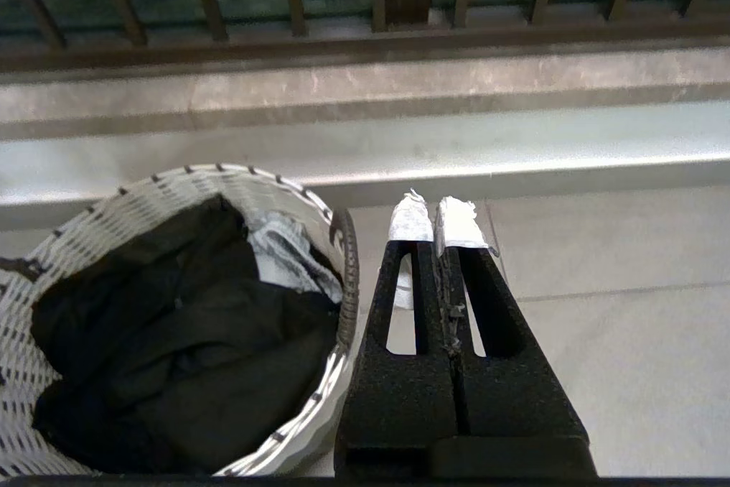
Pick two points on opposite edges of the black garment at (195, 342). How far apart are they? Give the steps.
True size ≈ 28.5 cm
Opposite edges: (40, 431), (288, 290)
Size in the image = √((288 − 40)² + (431 − 290)²) = 285 px
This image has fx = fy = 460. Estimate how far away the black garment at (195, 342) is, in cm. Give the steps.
Distance = focal length × true size ÷ size in the image = 460 × 28.5 ÷ 285 = 46.0 cm
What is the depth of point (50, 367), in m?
0.537
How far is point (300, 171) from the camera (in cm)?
100.8
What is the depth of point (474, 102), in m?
0.783
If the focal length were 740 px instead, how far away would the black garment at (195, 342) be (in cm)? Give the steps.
Distance = focal length × true size ÷ size in the image = 740 × 28.5 ÷ 285 = 74.0 cm
